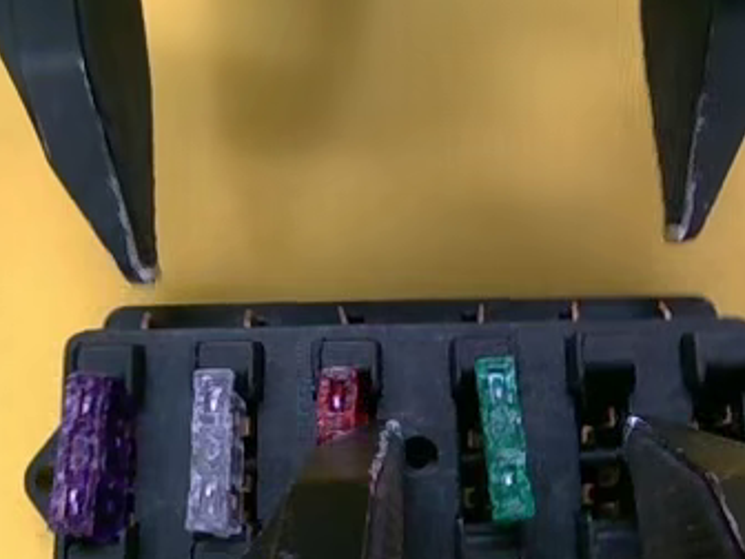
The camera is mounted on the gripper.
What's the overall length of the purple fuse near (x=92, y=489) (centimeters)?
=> I'd say 1.9 cm.
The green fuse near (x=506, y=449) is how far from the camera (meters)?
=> About 0.103 m from the camera.
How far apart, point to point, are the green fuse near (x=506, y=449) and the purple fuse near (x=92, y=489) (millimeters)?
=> Roughly 49 mm.
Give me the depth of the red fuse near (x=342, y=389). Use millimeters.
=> It's 107 mm away.
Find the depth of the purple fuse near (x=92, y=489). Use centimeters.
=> It's about 10.1 cm away.
